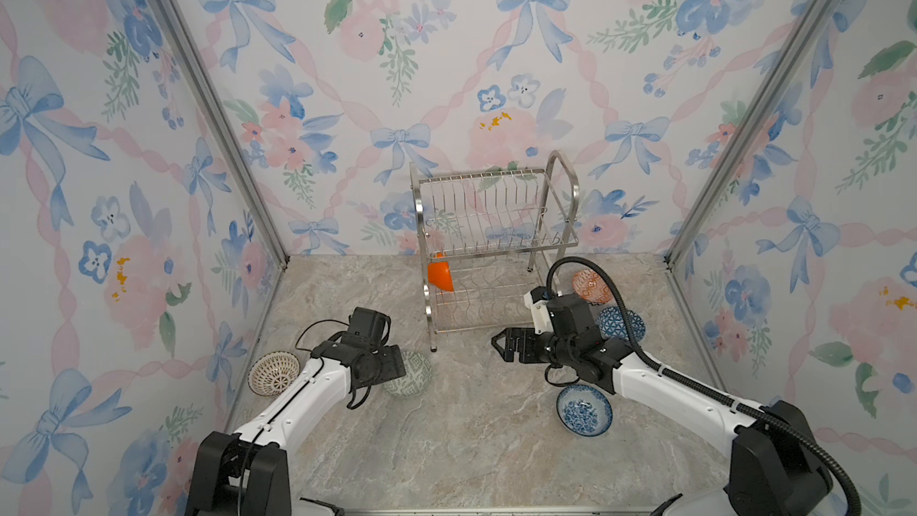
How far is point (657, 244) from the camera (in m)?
1.227
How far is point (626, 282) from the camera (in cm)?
116.8
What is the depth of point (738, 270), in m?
0.986
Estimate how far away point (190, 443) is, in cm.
84.3
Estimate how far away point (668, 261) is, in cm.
124.5
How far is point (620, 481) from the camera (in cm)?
83.3
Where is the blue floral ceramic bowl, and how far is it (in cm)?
(583, 410), 91.5 cm
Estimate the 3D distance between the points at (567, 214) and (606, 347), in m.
0.321
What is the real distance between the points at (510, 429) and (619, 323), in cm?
40.3
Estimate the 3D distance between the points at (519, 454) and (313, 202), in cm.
82.6
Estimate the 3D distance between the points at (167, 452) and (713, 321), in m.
1.284
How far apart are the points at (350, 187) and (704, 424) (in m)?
0.927
